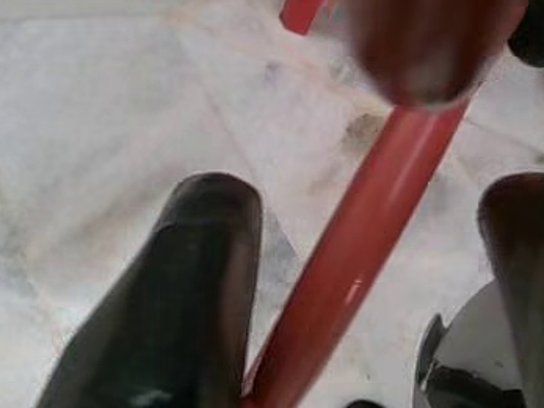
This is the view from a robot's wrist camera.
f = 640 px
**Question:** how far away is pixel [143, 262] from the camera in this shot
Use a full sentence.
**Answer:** The distance from the camera to pixel [143, 262] comes out to 0.075 m.

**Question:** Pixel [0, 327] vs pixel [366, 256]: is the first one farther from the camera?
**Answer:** Yes

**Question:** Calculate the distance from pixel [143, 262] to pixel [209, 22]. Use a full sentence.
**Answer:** A straight line from pixel [143, 262] to pixel [209, 22] would be 1.039 m long.

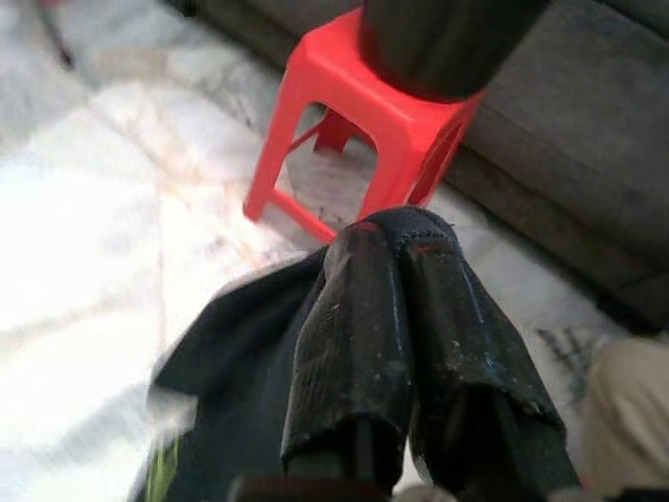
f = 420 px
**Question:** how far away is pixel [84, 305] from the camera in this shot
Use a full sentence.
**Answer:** The distance from the camera to pixel [84, 305] comes out to 0.807 m.

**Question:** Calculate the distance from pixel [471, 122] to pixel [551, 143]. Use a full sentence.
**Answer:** A straight line from pixel [471, 122] to pixel [551, 143] would be 0.161 m long.

